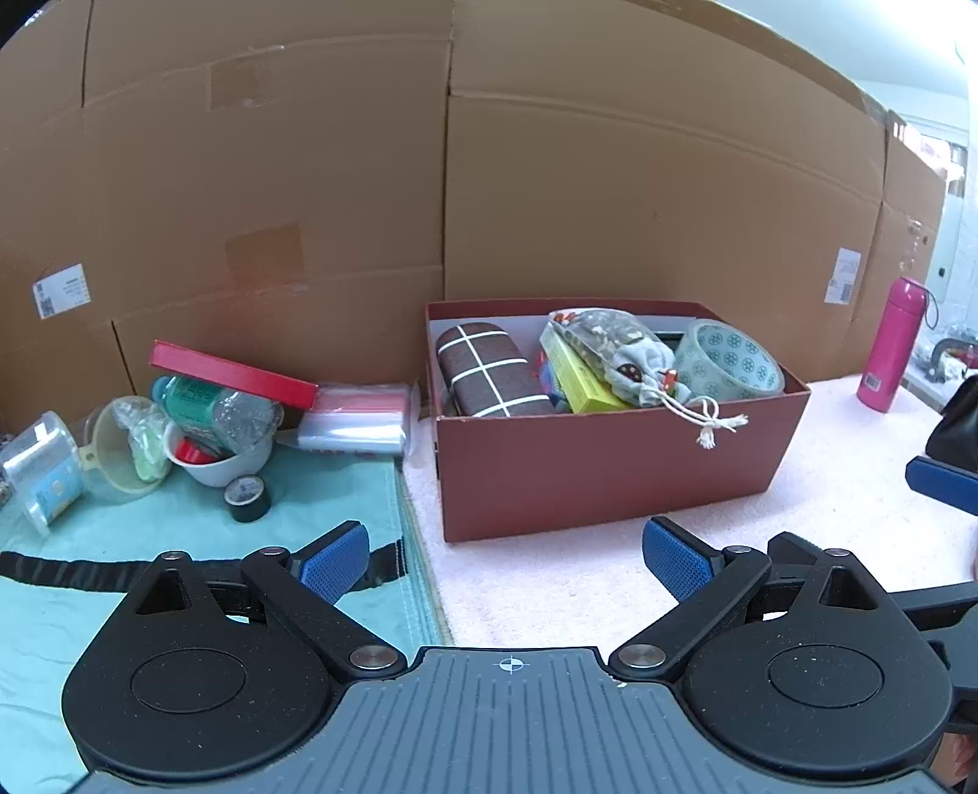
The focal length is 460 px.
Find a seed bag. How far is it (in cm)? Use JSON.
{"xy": [596, 330], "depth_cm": 34.2}
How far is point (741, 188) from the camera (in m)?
0.425
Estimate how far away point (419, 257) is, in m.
0.391
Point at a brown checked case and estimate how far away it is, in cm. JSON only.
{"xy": [489, 379], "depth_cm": 32.3}
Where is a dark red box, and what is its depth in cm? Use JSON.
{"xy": [611, 463], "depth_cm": 29.5}
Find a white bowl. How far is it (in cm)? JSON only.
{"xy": [216, 469], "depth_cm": 31.6}
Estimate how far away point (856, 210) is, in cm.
47.8
